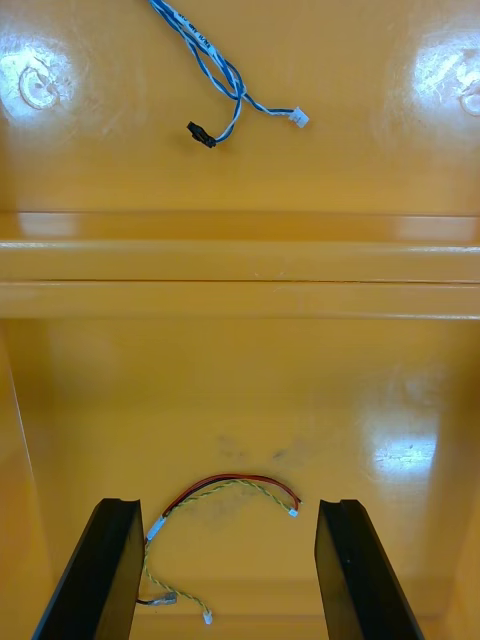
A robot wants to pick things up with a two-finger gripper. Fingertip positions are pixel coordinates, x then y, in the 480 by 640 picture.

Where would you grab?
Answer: [[185, 162], [220, 112]]

